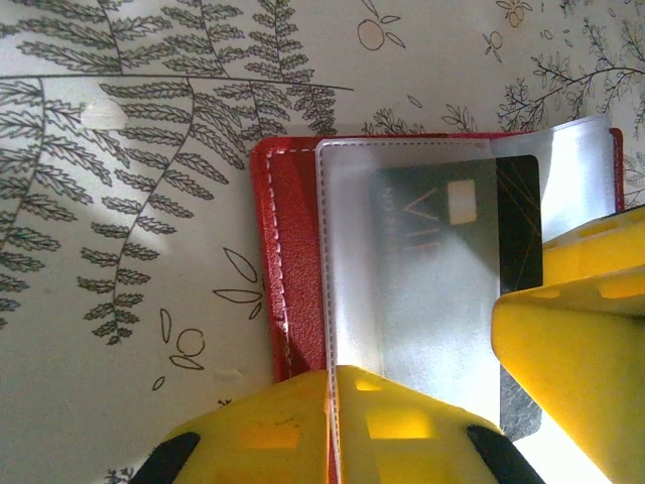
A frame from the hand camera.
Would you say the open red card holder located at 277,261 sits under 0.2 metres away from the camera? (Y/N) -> Y
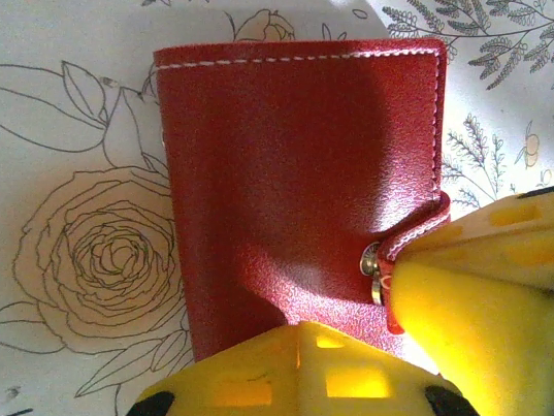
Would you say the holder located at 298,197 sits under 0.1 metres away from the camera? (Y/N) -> Y
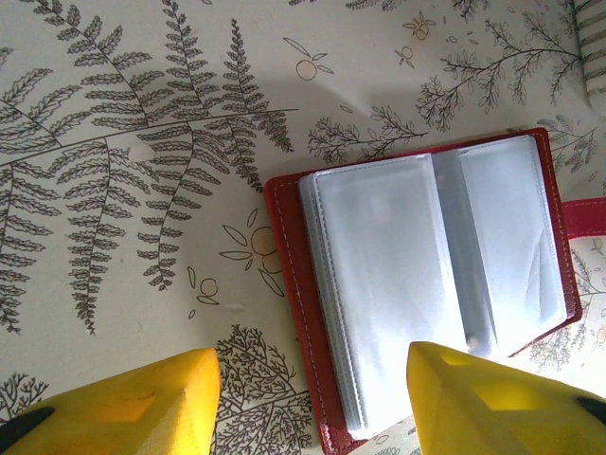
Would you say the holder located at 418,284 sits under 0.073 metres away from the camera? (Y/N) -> N
